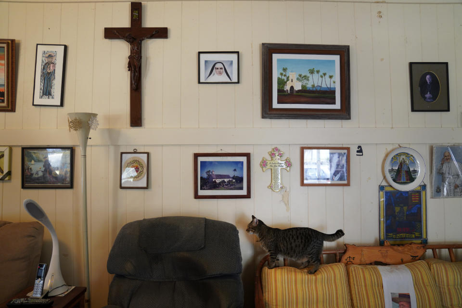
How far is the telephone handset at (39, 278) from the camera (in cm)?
151.7
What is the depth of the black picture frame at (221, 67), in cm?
203.7
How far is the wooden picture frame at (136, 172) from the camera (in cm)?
199.9
